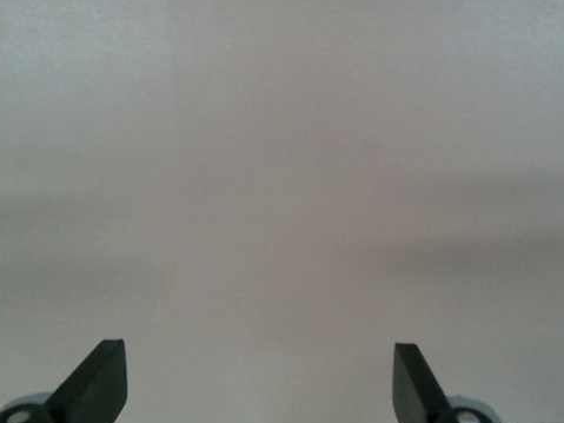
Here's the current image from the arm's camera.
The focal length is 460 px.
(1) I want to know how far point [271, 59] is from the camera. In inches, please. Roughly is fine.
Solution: 19
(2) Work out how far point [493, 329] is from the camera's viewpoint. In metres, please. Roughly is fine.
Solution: 0.55
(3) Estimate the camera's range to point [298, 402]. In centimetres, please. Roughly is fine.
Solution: 58
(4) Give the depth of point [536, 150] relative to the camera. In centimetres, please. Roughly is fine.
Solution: 49
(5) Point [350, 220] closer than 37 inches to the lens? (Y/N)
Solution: Y
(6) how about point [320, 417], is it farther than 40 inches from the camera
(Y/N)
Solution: N
